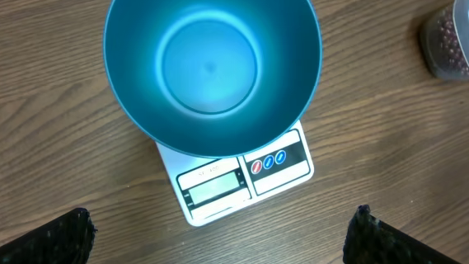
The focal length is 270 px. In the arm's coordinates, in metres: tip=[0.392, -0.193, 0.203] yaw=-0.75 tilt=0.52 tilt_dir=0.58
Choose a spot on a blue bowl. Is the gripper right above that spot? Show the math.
Blue bowl: at (213, 42)
Spot straight below the gripper: (198, 170)
Error right in the image ≈ 0.011 m
Error up in the image ≈ 0.128 m
Image right, in the arm's axes = (cos(yaw), sin(yaw)) = (cos(-0.75), sin(-0.75)) = (0.732, -0.682)
Image up, in the arm's axes = (-sin(yaw), cos(yaw)) = (0.682, 0.732)
Move = error right · image right + error up · image up = 0.011 · (0.732, -0.682) + 0.128 · (0.682, 0.732) = (0.095, 0.086) m
Target = tip + move = (0.392, -0.193) + (0.095, 0.086) = (0.487, -0.107) m
Length of the move = √(0.095² + 0.086²) = 0.128 m
Lined up (within 0.02 m)? 0.128 ≥ 0.02, so no
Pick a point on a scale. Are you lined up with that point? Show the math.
Scale: at (218, 185)
Spot straight below the gripper: (198, 170)
Error right in the image ≈ 0.021 m
Error up in the image ≈ -0.016 m
Image right, in the arm's axes = (cos(yaw), sin(yaw)) = (cos(-0.75), sin(-0.75)) = (0.732, -0.682)
Image up, in the arm's axes = (-sin(yaw), cos(yaw)) = (0.682, 0.732)
Move = error right · image right + error up · image up = 0.021 · (0.732, -0.682) + (-0.016) · (0.682, 0.732) = (0.004, -0.026) m
Target = tip + move = (0.392, -0.193) + (0.004, -0.026) = (0.396, -0.219) m
Length of the move = √(0.004² + (-0.026)²) = 0.026 m
Lined up (within 0.02 m)? 0.026 ≥ 0.02, so no
